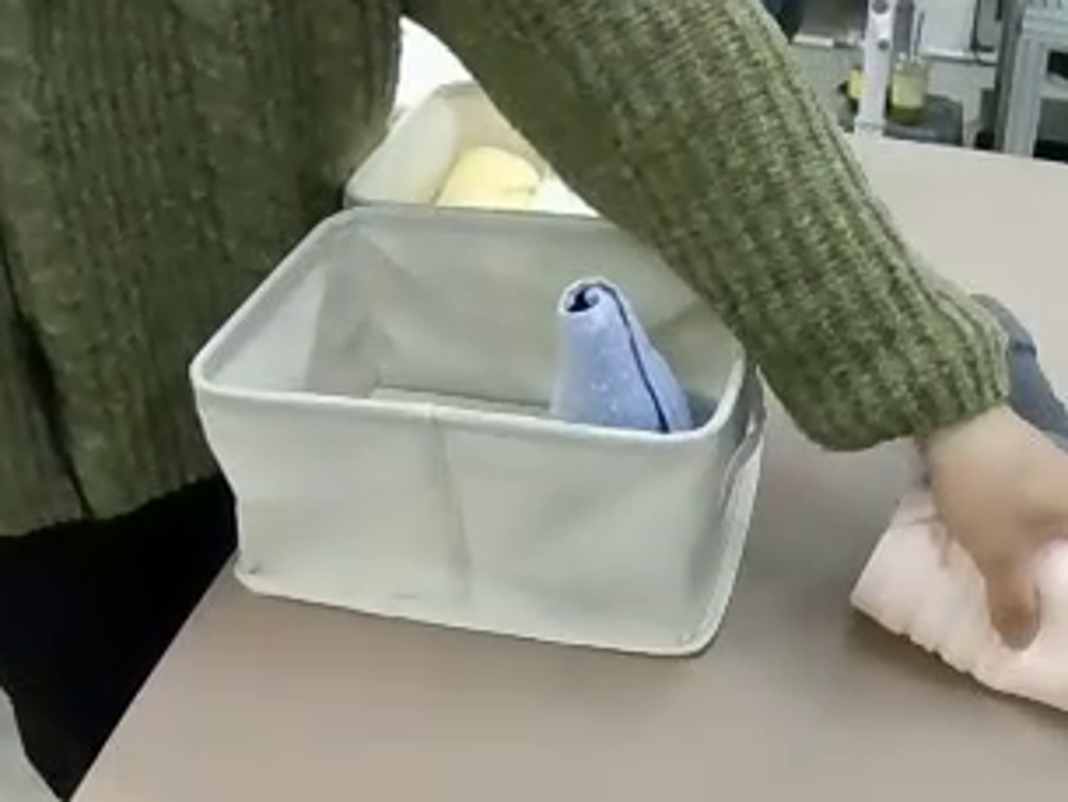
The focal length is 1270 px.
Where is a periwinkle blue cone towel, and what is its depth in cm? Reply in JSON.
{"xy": [614, 376], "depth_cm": 59.0}
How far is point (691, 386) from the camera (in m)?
0.80
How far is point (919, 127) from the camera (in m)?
2.84
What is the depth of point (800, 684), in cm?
65.5
